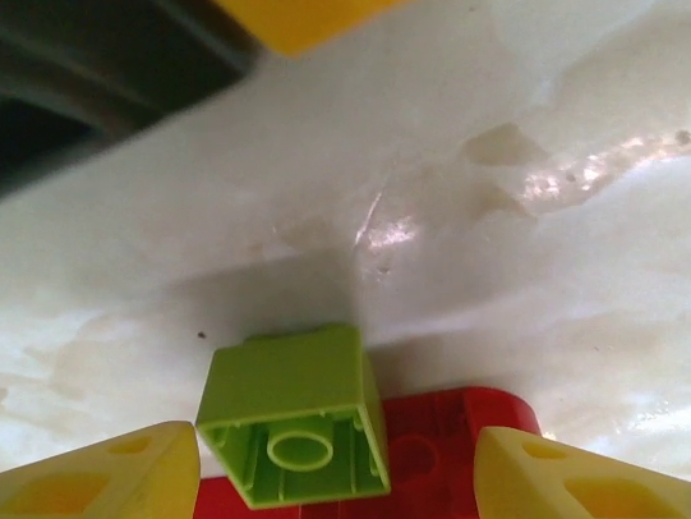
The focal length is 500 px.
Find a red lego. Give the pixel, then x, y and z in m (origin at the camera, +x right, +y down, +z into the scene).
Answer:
(443, 460), at (0.021, 0.044, 0.109)

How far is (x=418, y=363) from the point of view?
116 millimetres

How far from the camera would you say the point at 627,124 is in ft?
0.268

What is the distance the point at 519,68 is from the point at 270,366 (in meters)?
0.068

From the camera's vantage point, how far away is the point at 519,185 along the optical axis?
0.088m

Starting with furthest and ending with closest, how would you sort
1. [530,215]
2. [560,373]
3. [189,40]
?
[560,373] → [530,215] → [189,40]

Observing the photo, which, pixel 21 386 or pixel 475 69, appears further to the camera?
pixel 21 386

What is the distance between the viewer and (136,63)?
0.071 m

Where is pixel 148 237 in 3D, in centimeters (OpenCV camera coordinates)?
(-3.7, -0.4, 9.4)

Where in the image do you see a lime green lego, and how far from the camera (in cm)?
(296, 417), 9.7 cm

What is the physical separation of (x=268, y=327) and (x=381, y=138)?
0.159 ft

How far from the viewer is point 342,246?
0.314 ft

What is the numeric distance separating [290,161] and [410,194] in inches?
0.86

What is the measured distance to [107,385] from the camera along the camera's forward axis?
12.0cm

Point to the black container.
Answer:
(47, 70)

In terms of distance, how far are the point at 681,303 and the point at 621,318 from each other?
1.2 centimetres

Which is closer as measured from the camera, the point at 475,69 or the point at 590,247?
the point at 475,69

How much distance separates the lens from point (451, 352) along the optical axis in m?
0.114

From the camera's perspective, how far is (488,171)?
0.087m

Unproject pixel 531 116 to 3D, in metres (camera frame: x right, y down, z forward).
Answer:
(0.030, -0.023, 0.081)
